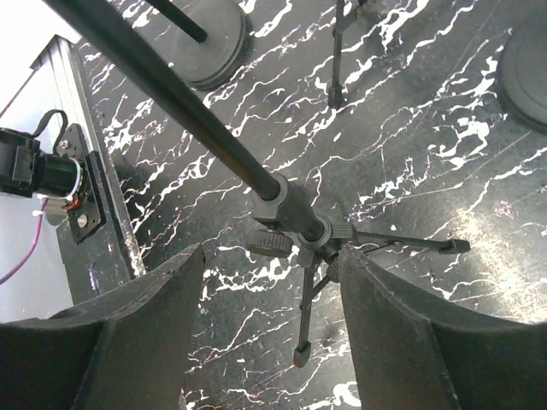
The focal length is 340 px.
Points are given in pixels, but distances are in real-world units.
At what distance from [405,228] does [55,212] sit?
54.1 centimetres

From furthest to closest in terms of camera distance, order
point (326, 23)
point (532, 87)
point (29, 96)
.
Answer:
point (29, 96) → point (326, 23) → point (532, 87)

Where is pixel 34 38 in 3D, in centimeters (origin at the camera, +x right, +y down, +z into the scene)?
(-44.2, -31.5, 61.2)

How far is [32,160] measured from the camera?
443 mm

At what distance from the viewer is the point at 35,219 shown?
1.897 ft

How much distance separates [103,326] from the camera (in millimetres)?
63

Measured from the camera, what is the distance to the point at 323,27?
0.351 metres

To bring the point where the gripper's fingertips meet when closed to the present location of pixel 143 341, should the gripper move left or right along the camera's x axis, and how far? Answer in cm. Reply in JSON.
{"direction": "left", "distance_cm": 3.0}

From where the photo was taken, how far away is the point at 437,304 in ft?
0.273

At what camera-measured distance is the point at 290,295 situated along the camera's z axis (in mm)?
326

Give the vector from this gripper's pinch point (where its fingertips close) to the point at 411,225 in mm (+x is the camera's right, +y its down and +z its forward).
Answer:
(117, -6, 133)

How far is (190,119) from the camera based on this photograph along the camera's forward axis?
9.7cm

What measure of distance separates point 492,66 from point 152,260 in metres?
0.409

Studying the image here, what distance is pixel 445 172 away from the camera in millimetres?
275

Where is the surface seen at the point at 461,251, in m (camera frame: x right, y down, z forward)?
(0.146, 0.034, 0.259)

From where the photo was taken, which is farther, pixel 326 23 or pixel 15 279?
pixel 15 279

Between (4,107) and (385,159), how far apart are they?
31.33 inches

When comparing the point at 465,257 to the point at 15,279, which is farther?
the point at 15,279

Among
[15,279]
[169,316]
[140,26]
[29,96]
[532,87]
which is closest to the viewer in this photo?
[169,316]

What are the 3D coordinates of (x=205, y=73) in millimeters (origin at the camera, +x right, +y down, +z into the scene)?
(-83, -163, 404)

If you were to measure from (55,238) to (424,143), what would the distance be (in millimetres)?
558

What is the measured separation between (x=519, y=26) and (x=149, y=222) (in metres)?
0.428

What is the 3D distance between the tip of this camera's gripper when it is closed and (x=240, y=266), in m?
0.216

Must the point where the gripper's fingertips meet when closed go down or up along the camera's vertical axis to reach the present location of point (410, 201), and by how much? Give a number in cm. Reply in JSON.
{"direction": "up", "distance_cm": 2.6}

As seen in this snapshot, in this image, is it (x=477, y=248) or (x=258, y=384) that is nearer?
(x=477, y=248)

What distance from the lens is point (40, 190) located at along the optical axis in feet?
1.545

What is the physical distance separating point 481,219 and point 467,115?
0.281ft
